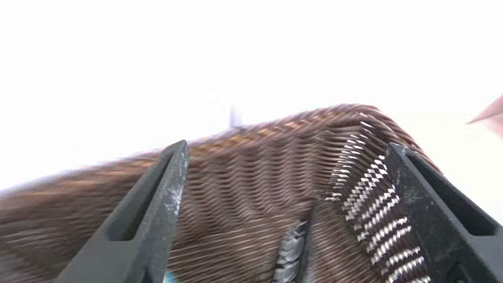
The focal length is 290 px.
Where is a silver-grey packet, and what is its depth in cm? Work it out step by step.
Pixel: (289, 262)
Edges: (275, 265), (298, 270)
Apparent size = sqrt((298 - 275)^2 + (270 - 265)^2) = 24 px
True size: about 2.1 cm
Distance = focal length * true size / apparent size = 290 * 2.1 / 24 = 25.4 cm
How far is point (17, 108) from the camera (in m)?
0.14
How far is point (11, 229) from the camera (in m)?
0.18
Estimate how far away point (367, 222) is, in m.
0.27
